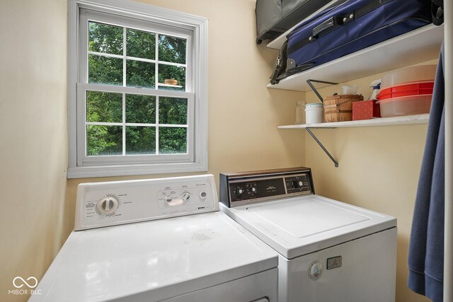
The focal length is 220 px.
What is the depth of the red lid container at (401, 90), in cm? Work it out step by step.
Edge pixels: (378, 93), (433, 87)
Actual size ≈ 24.7 cm
Size in the image = sqrt((433 - 378)^2 + (93 - 87)^2) = 55 px
Distance from the camera = focal length * actual size / size in the image = 220 * 24.7 / 55 = 98.8 cm
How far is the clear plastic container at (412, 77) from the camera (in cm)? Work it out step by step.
Edge pixels: (381, 80), (435, 71)
Actual size ≈ 25.2 cm
Size in the image = sqrt((435 - 381)^2 + (80 - 71)^2) = 55 px
Distance from the camera = focal length * actual size / size in the image = 220 * 25.2 / 55 = 100.8 cm
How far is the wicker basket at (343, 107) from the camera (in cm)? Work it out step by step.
Edge pixels: (323, 100), (363, 100)
Actual size ≈ 24.5 cm
Size in the image = 363 - 323 = 40 px
Distance from the camera = focal length * actual size / size in the image = 220 * 24.5 / 40 = 134.8 cm
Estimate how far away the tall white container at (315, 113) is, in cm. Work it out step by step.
Edge pixels: (314, 102), (314, 124)
Actual size ≈ 14.9 cm
Size in the image = 124 - 102 = 22 px
Distance from the camera = focal length * actual size / size in the image = 220 * 14.9 / 22 = 149.0 cm
